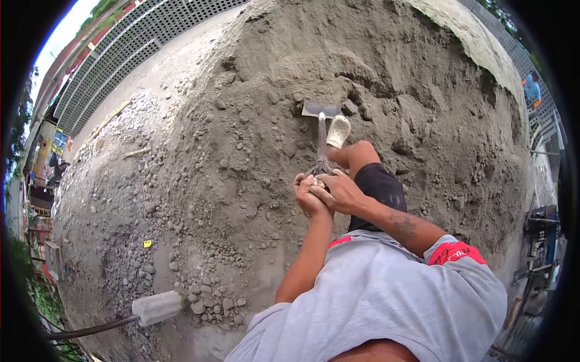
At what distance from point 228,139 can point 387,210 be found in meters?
1.053

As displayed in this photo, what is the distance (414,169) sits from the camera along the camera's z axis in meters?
1.143

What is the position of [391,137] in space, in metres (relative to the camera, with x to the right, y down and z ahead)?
(0.720, -0.383, 1.130)

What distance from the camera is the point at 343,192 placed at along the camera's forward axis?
0.389 metres

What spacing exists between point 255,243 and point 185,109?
3.978 ft

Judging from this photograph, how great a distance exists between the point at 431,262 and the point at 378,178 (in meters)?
0.298

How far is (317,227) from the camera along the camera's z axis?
0.399 metres

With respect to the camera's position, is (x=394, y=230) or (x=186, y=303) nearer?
(x=394, y=230)

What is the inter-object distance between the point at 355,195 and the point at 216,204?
3.384ft

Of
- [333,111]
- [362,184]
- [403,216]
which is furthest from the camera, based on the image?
[333,111]

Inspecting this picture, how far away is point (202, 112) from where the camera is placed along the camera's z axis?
3.443 ft

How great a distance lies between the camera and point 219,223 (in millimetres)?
1258

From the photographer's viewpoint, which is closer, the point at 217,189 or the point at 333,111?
the point at 333,111

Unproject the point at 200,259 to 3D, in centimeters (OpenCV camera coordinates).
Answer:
(-77.6, 59.7, 141.4)

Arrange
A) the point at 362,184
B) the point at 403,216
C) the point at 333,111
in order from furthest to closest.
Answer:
the point at 333,111 → the point at 362,184 → the point at 403,216

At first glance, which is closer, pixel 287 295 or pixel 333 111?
pixel 287 295

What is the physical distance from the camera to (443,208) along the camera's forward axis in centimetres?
107.1

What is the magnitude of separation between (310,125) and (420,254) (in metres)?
1.071

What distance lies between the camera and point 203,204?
124.0 centimetres

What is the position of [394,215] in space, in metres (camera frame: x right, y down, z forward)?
(0.225, 0.051, 0.347)

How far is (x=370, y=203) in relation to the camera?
14.74 inches

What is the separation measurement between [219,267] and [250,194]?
68.5cm

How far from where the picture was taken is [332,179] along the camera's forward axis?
0.409 meters
